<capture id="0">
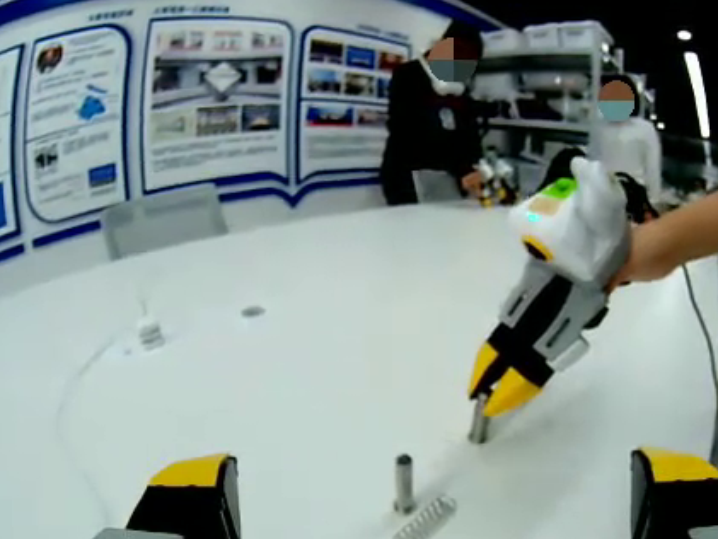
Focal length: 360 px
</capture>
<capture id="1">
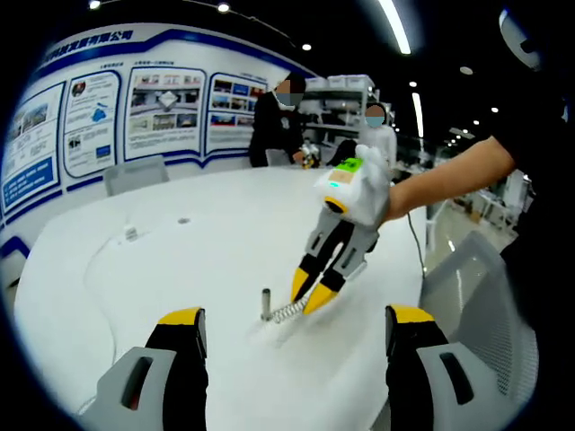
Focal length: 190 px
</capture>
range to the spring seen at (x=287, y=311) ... 22.1 centimeters.
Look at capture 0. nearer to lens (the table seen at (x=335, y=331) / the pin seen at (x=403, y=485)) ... The pin.
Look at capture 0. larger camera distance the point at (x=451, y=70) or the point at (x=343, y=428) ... The point at (x=451, y=70).
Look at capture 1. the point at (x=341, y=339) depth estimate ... 22.2 centimeters.
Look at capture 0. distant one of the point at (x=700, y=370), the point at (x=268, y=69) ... The point at (x=268, y=69).
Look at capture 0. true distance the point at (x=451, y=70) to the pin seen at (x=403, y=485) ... 152.8 centimeters.
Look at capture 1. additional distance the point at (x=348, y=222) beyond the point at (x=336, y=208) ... 3.4 centimeters.
